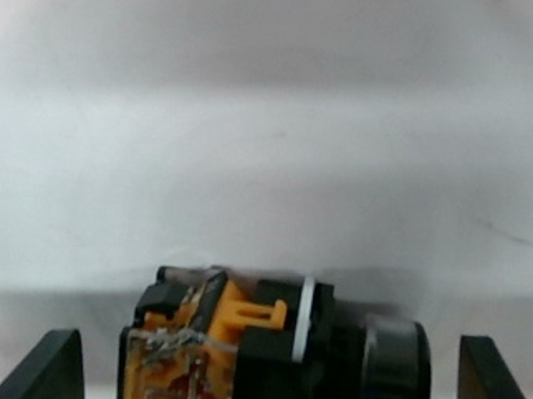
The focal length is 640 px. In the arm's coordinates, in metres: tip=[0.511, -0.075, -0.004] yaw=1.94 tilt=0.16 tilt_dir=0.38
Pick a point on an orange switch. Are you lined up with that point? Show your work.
Orange switch: at (264, 371)
Spot straight below the gripper: (276, 350)
Offset right in the image ≈ -0.001 m
Offset up in the image ≈ 0.014 m, ignoring height (the point only appears below the landing spot because of the viewpoint)
Image right, in the arm's axes = (cos(yaw), sin(yaw)) = (cos(1.94), sin(1.94)) = (-0.361, 0.933)
Image up, in the arm's axes = (-sin(yaw), cos(yaw)) = (-0.933, -0.361)
Move = offset right * image right + offset up * image up = -0.001 * (-0.361, 0.933) + 0.014 * (-0.933, -0.361) = (-0.013, -0.006) m
Goal = tip + move = (0.511, -0.075) + (-0.013, -0.006) = (0.498, -0.081) m
Length of the move = sqrt((-0.013)^2 + (-0.006)^2) = 0.014 m
Lined up (within 0.02 m)? 0.014 < 0.02, so yes
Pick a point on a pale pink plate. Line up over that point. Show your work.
Pale pink plate: at (280, 48)
Spot straight below the gripper: (276, 350)
Offset right in the image ≈ 0.003 m
Offset up in the image ≈ 0.077 m
Image right, in the arm's axes = (cos(yaw), sin(yaw)) = (cos(1.94), sin(1.94)) = (-0.361, 0.933)
Image up, in the arm's axes = (-sin(yaw), cos(yaw)) = (-0.933, -0.361)
Move = offset right * image right + offset up * image up = 0.003 * (-0.361, 0.933) + 0.077 * (-0.933, -0.361) = (-0.073, -0.025) m
Goal = tip + move = (0.511, -0.075) + (-0.073, -0.025) = (0.438, -0.100) m
Length of the move = sqrt((-0.073)^2 + (-0.025)^2) = 0.077 m
Lined up before moving (within 0.02 m)? 0.077 >= 0.02, so no
